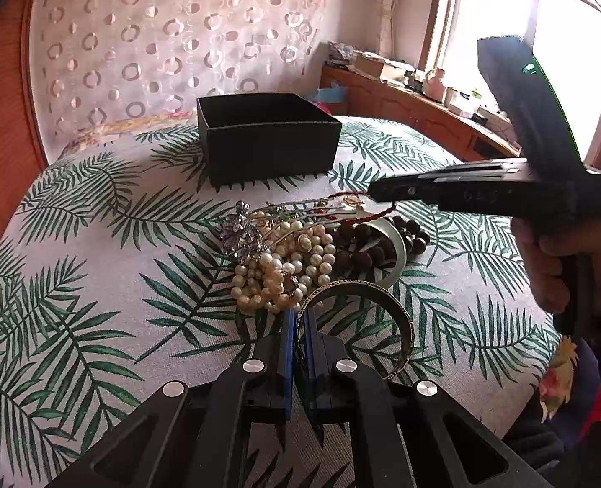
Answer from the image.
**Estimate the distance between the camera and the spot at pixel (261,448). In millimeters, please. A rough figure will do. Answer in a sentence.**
The spot at pixel (261,448) has a depth from the camera of 90 mm.

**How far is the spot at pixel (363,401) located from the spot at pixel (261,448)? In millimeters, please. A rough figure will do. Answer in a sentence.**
The distance from the spot at pixel (363,401) to the spot at pixel (261,448) is 68 mm.

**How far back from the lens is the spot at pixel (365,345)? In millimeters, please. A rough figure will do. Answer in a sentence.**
The estimated depth of the spot at pixel (365,345) from the camera is 136 mm.

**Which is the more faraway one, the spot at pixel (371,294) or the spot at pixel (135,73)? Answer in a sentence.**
As for the spot at pixel (371,294) and the spot at pixel (135,73), the farther away is the spot at pixel (135,73).

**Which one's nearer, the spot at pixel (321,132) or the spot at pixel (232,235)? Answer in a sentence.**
Looking at the spot at pixel (321,132) and the spot at pixel (232,235), the camera sits closer to the spot at pixel (232,235).

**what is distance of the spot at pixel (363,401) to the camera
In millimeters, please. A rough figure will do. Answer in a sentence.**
From the lens, the spot at pixel (363,401) is about 61 mm away.

